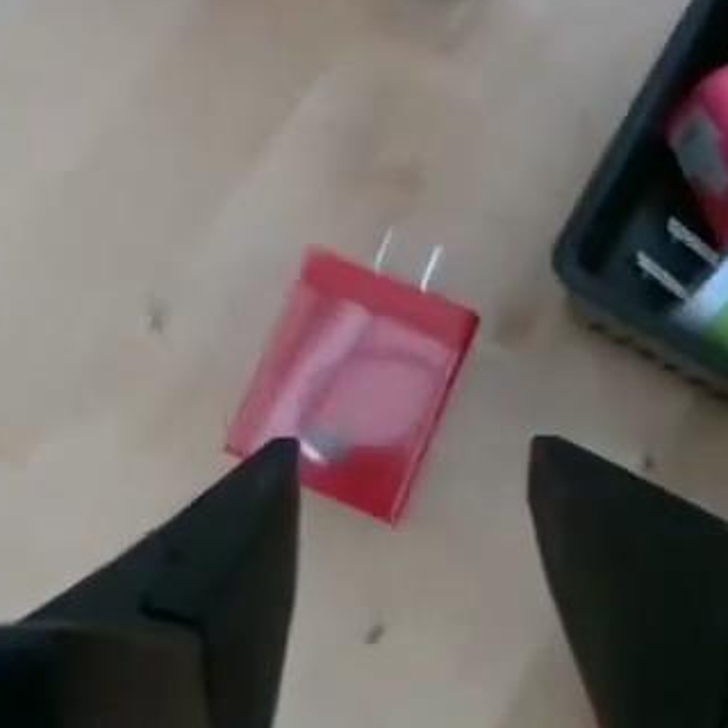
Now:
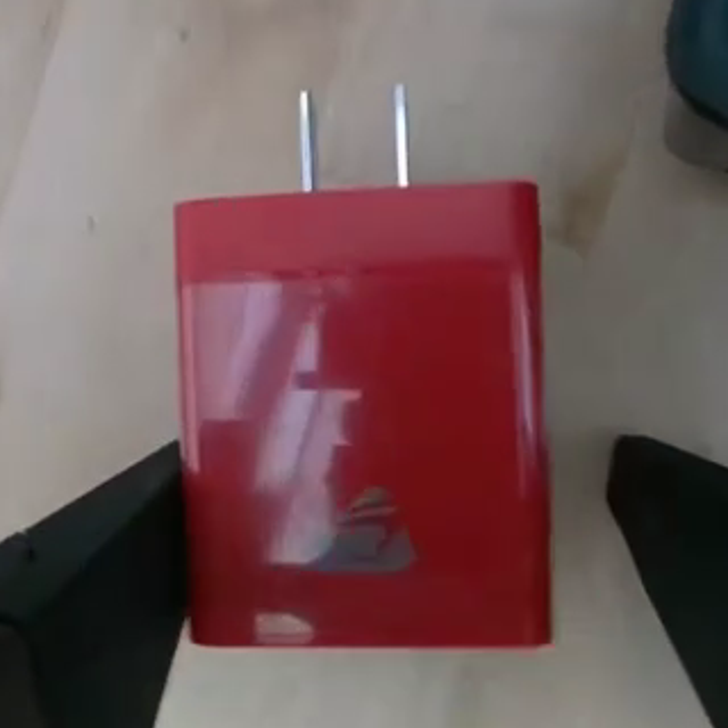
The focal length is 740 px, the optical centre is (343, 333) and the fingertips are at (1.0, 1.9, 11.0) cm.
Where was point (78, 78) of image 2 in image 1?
[268, 179]
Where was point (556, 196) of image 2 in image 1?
[501, 318]
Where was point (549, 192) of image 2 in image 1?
[494, 316]
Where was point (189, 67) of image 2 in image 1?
[328, 191]
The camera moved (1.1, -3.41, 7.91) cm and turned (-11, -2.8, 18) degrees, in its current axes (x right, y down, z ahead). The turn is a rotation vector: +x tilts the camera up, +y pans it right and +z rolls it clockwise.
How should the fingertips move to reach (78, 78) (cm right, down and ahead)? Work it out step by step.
Match in image 1: (268, 179)
Lens distortion: small
With the camera's turn undone = (268, 179) rotated by (11, 2.8, -18) degrees = (232, 54)
Parallax in x = 232 - 78 = 154 px
Pixels from centre = 232 - 343 = -111 px
Depth = (focal length · move right - pixels from centre · move ahead) / parallax = (740 · 1.1 - (-111) · 7.91) / 154 = (814 - (-878.01)) / 154 = 1692.01 / 154 = 11.0 cm
Right of the camera = (x - centre x) · depth / focal length = (78 - 343) · 11.0 / 740 = -3.9 cm
Down from the camera = (y - centre y) · depth / focal length = (78 - 333) · 11.0 / 740 = -3.8 cm
Offset = (right, down, depth) - fingertips = (-3.9, -3.8, 11.0) - (1.0, 1.9, 11.0) = (-4.9, -5.7, 0.0) cm
Would closing now pinch that exact spot? no
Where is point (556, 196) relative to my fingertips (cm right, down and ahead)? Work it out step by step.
Match in image 1: (501, 318)
Lens distortion: small
With the camera's turn undone = (501, 318) rotated by (11, 2.8, -18) degrees = (508, 118)
Parallax in y = 118 - 196 = -78 px
Pixels from centre = 118 - 333 = -215 px
Depth = (focal length · move down - pixels from centre · move ahead) / parallax = (740 · (-3.41) - (-215) · 7.91) / (-78) = (-2523.4 - (-1700.65)) / (-78) = -822.75 / (-78) = 10.5 cm
Right of the camera = (x - centre x) · depth / focal length = (556 - 343) · 10.5 / 740 = 3.0 cm
Down from the camera = (y - centre y) · depth / focal length = (196 - 333) · 10.5 / 740 = -1.9 cm
Offset = (right, down, depth) - fingertips = (3.0, -1.9, 10.5) - (1.0, 1.9, 11.0) = (2.0, -3.8, -0.5) cm
Would closing now pinch that exact spot? no
